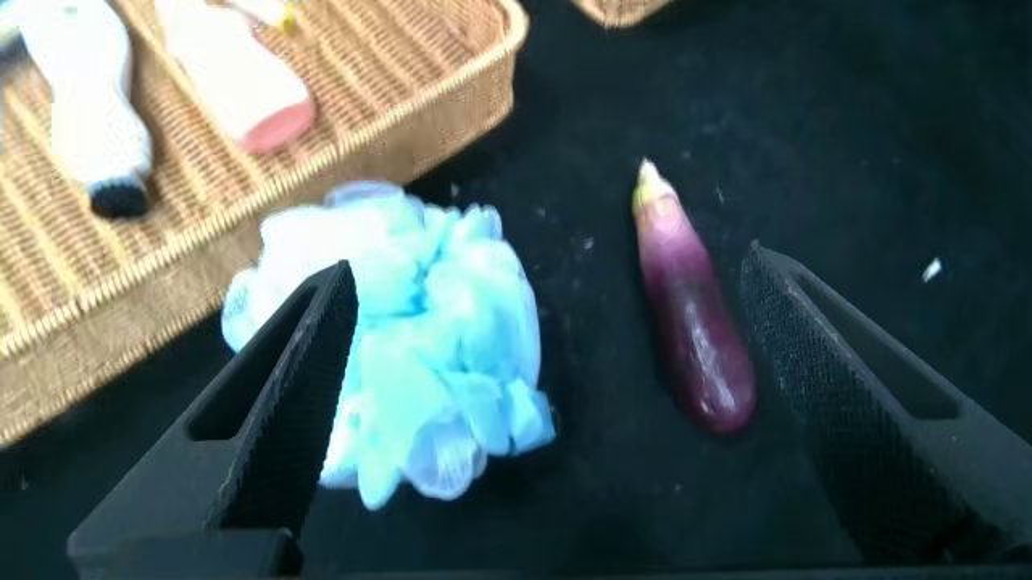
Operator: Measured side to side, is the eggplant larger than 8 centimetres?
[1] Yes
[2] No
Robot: 2
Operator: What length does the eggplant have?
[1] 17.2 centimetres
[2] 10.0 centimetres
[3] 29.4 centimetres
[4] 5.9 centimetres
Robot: 1
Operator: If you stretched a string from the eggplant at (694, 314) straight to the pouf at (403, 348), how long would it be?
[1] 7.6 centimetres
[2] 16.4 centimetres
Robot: 2
